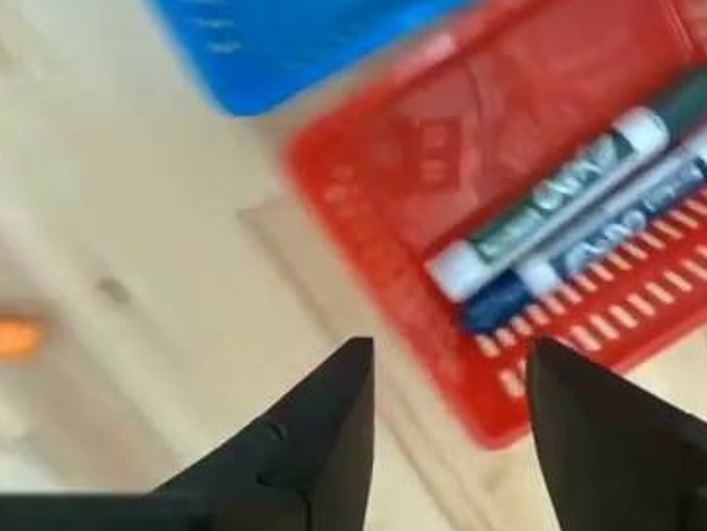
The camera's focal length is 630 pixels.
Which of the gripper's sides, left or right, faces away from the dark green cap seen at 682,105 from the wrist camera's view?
left

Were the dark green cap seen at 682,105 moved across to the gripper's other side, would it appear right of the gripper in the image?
no

